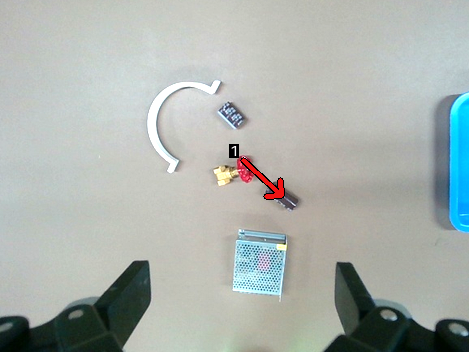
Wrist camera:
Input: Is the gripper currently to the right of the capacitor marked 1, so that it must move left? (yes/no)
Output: No.
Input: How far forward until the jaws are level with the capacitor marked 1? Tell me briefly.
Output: 44.4 cm from the fingertips.
